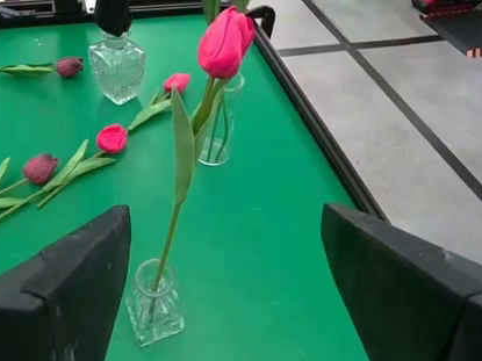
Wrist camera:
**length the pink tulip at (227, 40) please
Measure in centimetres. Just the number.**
4.3

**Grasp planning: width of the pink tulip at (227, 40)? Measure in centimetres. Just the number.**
2.9

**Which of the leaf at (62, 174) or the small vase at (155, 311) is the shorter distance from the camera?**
small vase

